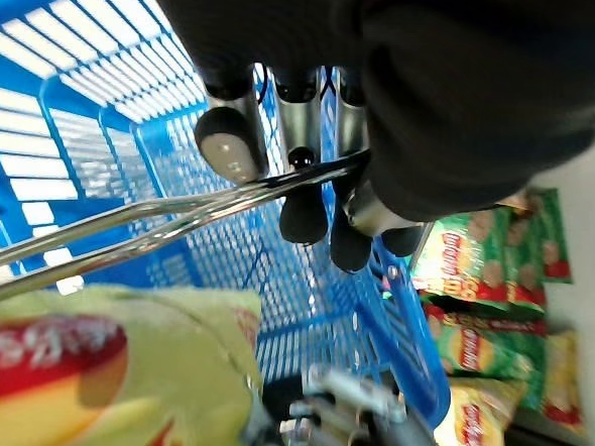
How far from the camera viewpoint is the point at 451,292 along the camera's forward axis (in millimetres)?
522

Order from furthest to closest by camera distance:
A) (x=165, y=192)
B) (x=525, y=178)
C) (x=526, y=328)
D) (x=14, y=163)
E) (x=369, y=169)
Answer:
(x=526, y=328) > (x=165, y=192) > (x=14, y=163) > (x=369, y=169) > (x=525, y=178)

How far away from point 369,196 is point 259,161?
0.134 feet

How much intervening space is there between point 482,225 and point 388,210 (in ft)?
1.714

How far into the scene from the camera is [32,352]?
0.099m

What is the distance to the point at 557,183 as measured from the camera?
58.5 cm

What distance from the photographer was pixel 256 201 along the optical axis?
4.63 inches

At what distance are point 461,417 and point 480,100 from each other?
644 mm

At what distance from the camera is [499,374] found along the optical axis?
55.4cm

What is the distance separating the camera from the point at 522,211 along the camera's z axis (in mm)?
547

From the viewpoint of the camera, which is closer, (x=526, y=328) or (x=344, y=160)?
(x=344, y=160)

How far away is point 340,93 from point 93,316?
0.397 ft

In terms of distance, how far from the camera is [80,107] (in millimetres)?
300

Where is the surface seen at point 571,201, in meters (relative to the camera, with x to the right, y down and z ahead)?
(0.498, -0.039, 0.565)

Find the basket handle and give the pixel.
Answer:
(156,212)

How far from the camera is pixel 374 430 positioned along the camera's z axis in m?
0.155

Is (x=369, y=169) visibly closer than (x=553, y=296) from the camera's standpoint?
Yes

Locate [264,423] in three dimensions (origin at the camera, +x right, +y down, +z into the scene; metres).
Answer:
(-0.018, 0.113, 0.171)
